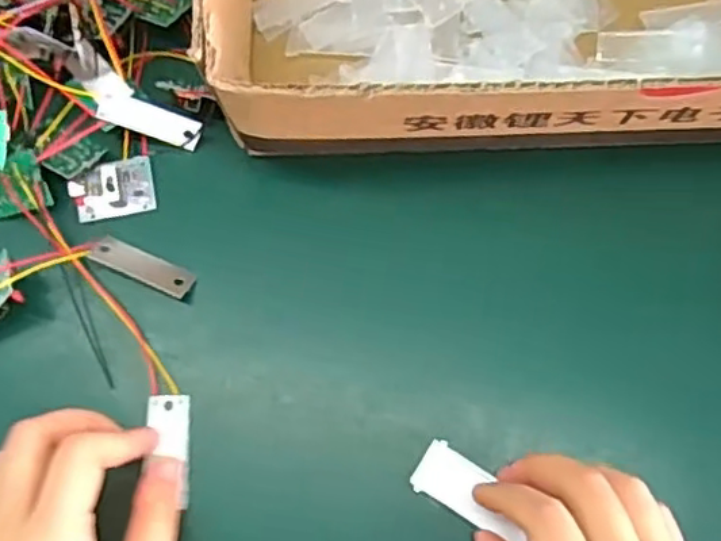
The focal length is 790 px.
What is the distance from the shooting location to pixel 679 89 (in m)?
0.29

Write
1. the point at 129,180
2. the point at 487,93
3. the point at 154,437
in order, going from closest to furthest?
the point at 487,93 → the point at 154,437 → the point at 129,180

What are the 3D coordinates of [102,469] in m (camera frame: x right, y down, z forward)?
(-0.096, 0.074, 0.299)

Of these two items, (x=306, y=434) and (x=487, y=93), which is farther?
(x=306, y=434)

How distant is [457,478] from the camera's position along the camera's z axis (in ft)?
1.05

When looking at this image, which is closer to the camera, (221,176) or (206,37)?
(206,37)

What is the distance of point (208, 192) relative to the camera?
366 mm

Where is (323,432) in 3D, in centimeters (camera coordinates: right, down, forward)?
(-1.5, 6.8, 33.3)

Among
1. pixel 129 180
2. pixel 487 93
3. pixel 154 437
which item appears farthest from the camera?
pixel 129 180

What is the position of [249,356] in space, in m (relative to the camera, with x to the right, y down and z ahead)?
(-0.048, 0.037, 0.344)

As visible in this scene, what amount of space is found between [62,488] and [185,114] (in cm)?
17.6

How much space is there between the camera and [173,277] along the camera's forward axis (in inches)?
13.87

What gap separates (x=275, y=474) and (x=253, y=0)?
0.735ft

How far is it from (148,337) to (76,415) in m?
0.05

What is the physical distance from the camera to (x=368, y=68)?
35.4cm

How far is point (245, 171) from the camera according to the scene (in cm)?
36.7

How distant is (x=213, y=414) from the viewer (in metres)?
0.34

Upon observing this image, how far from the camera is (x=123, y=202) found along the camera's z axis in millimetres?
364

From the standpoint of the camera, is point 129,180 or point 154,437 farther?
point 129,180

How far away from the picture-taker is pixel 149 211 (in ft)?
1.20

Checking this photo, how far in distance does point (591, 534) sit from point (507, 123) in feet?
0.53

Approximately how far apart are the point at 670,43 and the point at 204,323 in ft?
0.81

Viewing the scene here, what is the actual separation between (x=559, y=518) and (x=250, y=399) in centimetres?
13.6
